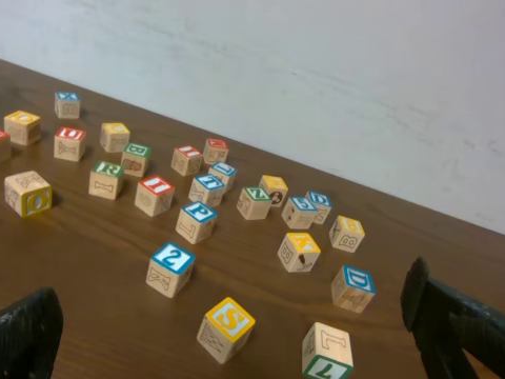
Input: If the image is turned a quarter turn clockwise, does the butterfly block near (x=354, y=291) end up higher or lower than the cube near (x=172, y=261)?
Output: Lower
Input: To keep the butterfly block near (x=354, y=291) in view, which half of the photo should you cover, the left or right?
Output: Left
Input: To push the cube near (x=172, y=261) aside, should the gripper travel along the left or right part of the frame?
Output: Left
